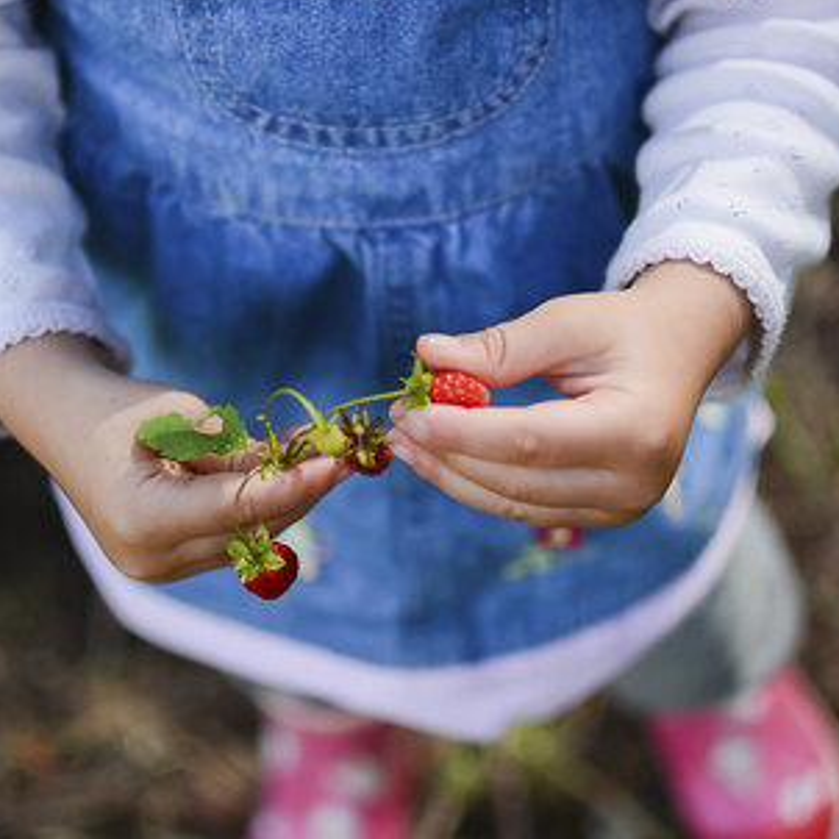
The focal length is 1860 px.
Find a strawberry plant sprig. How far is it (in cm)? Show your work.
Position in the image: (295, 448)
Edge pixels: (165, 457), (476, 379)
Size in pixels = √((476 - 165)² + (457 - 379)²) = 321 px
Actual size ≈ 7.2 cm
Distance = focal length × actual size / size in pixels = 1860 × 7.2 / 321 = 41.7 cm
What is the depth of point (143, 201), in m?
0.519
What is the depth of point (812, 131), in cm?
46.7
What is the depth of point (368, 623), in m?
0.566
